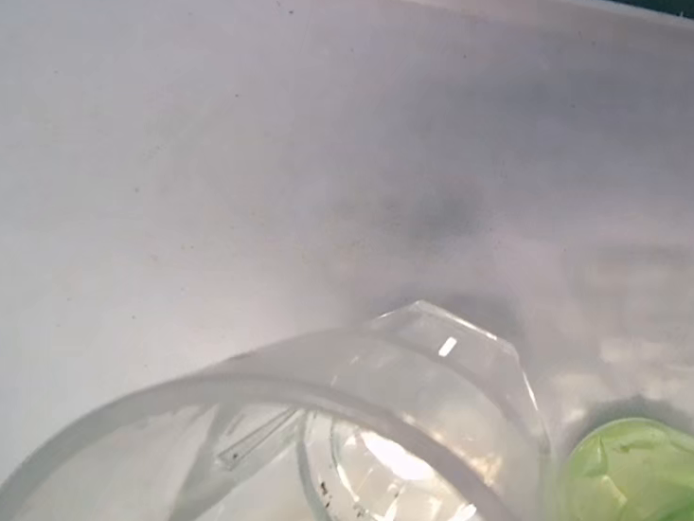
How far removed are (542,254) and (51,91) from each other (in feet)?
0.510

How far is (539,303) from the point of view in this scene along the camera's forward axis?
205 mm

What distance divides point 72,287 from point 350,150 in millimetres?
91

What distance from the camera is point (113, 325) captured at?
226mm

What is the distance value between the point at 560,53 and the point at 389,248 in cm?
8.2

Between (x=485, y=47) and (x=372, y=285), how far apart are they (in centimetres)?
8.1

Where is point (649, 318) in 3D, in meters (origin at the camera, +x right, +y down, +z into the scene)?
(0.102, 0.019, 0.199)

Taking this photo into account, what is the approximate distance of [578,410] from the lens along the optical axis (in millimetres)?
206

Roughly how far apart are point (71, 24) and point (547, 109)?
0.477ft

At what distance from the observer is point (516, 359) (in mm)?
208

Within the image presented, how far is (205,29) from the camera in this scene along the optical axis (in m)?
0.213

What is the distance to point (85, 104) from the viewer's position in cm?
22.1

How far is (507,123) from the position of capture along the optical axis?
201mm

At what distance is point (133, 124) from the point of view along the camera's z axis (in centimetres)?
21.9

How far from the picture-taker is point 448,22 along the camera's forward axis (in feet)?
0.660

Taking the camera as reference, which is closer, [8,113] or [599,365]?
[599,365]

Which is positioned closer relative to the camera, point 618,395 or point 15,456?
point 618,395

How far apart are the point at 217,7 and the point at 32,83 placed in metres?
0.057

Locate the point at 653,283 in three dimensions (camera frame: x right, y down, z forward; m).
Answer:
(0.103, 0.008, 0.198)

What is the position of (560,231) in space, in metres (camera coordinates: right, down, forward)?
(0.071, -0.009, 0.201)
